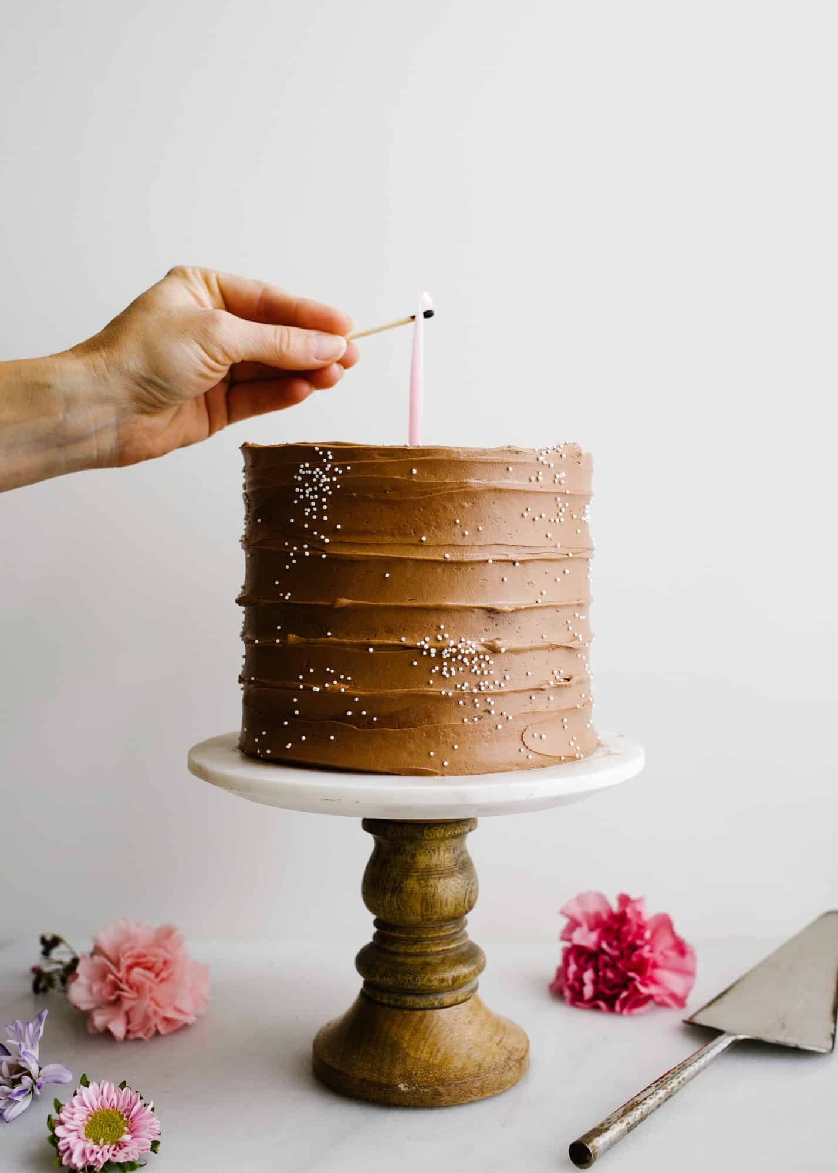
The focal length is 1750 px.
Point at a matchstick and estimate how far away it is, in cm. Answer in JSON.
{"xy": [396, 323], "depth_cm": 83.8}
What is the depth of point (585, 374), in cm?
102.5
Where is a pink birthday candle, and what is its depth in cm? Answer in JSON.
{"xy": [418, 372], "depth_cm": 82.4}
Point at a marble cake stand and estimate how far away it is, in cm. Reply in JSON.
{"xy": [418, 916], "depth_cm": 81.9}
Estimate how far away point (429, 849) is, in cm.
82.5
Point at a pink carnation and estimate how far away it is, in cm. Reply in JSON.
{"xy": [138, 982], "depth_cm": 89.3}
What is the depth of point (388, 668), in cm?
77.2
